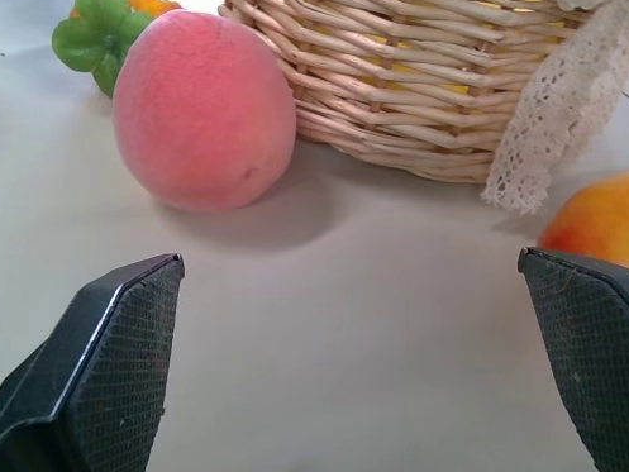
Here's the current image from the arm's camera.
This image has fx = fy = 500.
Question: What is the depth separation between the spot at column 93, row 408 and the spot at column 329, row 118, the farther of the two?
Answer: Compared with the spot at column 93, row 408, the spot at column 329, row 118 is farther from the lens by 15.5 cm.

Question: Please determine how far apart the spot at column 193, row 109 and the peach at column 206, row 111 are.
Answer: Measured in 3D, the distance from the spot at column 193, row 109 to the peach at column 206, row 111 is 0.5 cm.

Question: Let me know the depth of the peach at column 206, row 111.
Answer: The estimated depth of the peach at column 206, row 111 from the camera is 17.0 cm.

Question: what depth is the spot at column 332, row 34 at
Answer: The spot at column 332, row 34 appears at a camera distance of 19.6 cm.

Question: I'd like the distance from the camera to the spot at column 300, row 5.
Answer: The camera sees the spot at column 300, row 5 at a depth of 19.3 cm.

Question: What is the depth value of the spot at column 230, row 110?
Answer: The distance between the lens and the spot at column 230, row 110 is 17.3 cm.

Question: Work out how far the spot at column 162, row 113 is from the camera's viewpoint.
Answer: The estimated depth of the spot at column 162, row 113 from the camera is 16.6 cm.

